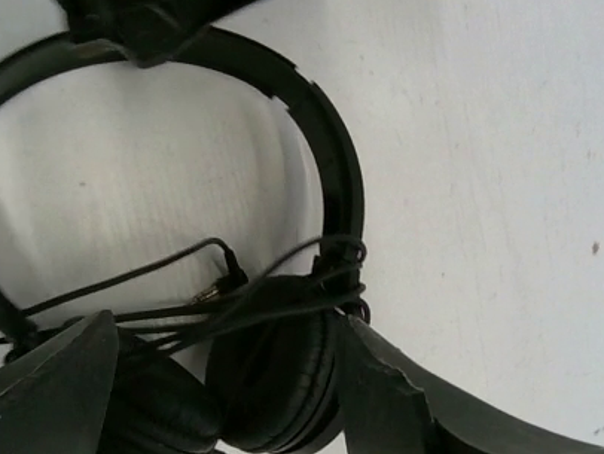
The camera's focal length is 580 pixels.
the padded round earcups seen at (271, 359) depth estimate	21.3 centimeters
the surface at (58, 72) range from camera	22.2 centimeters
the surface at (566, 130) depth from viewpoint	35.1 centimeters
